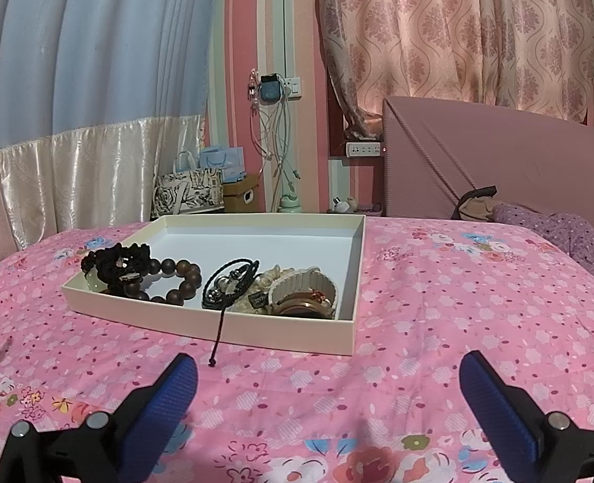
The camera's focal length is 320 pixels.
Question: Would you say point <247, 162> is behind point <459, 154>, depth-wise, from the camera's view?
Answer: yes

Question: Q: distance between point <459, 154> and point <438, 185>?
Answer: 16.1 centimeters

Question: Along the viewing direction, how far away is point <144, 383>?
Answer: 20.7 centimeters

Question: Judging by depth only, is point <405, 411> nearer to the viewer than point <438, 185>?
Answer: yes

Question: Can you estimate how far point <507, 182> is from point <405, 411>?
Answer: 129.1 centimeters

Question: How far from point <247, 162> is point <187, 376>?
Answer: 135.7 centimeters

Question: Distance of point <187, 376> from the lens?
Answer: 9.5 centimeters

